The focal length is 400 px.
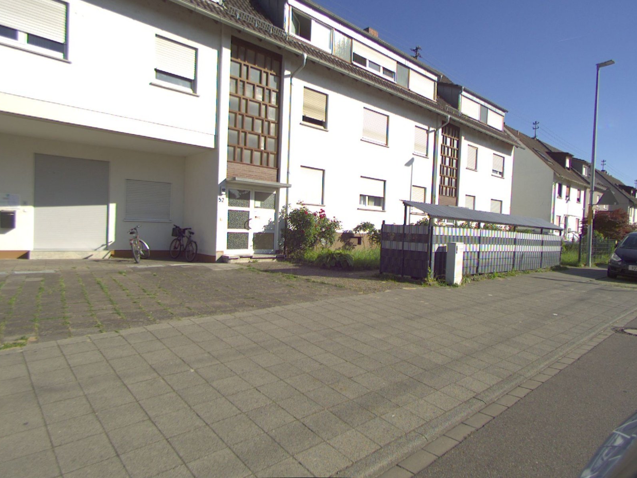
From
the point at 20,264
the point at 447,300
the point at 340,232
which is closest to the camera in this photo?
the point at 447,300

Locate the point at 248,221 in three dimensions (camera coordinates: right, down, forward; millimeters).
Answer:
(-2261, -551, 12707)

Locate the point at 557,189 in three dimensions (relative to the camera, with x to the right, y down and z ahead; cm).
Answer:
(1929, -385, 3242)

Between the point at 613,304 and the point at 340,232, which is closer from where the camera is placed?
the point at 613,304

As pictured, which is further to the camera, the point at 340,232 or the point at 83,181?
the point at 340,232

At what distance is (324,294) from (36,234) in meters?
9.32

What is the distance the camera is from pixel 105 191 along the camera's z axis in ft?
40.1

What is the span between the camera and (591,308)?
7987mm

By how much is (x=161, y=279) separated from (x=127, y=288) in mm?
1320

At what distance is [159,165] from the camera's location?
13.1 m

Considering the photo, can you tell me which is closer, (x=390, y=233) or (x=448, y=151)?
(x=390, y=233)

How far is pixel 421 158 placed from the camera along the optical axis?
19.2m

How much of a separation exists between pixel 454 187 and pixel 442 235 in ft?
42.3

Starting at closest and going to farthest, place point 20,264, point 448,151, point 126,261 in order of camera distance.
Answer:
point 20,264, point 126,261, point 448,151

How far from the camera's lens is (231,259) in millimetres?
11828

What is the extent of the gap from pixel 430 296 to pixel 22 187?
37.1 feet

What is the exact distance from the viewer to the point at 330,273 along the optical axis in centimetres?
1023

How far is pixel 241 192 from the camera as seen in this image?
1249 cm

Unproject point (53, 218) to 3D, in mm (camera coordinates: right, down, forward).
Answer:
(-7818, -578, 11451)

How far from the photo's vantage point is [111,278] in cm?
812

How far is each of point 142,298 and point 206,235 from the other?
627 centimetres

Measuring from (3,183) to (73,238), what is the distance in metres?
2.23

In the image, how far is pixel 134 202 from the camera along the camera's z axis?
12700 millimetres
